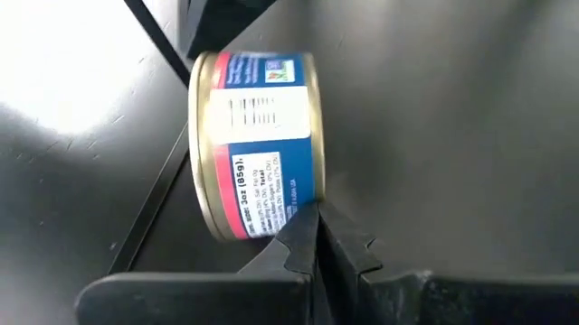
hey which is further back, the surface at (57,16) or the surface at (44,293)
The surface at (57,16) is farther.
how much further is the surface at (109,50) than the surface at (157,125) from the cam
About 3.6 cm further away.
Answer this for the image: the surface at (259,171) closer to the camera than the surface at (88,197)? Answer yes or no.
Yes
